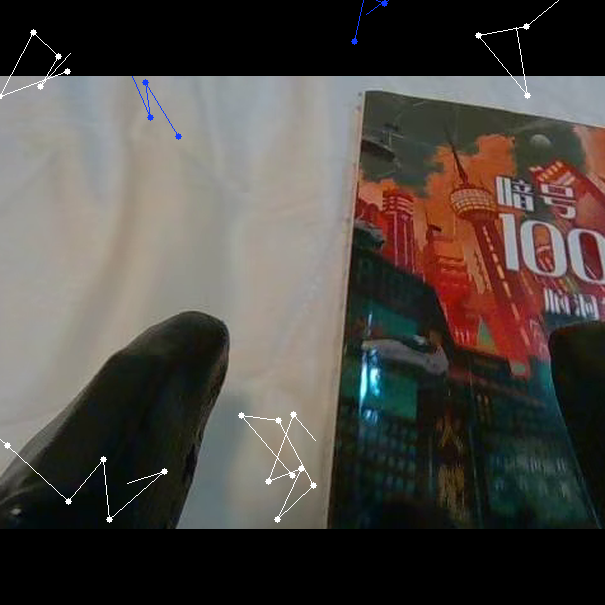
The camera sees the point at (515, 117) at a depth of 22.9 centimeters.
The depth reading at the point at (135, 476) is 6.4 centimeters.
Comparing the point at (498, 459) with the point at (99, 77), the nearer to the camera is the point at (498, 459).
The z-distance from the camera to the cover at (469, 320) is 17.2 centimeters.
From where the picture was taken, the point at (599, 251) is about 19.2 centimeters away.
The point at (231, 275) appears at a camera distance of 17.9 centimeters.
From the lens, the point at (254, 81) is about 23.4 centimeters away.
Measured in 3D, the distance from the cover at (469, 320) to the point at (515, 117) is 11.5 centimeters.
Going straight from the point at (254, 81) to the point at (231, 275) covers 10.6 centimeters.
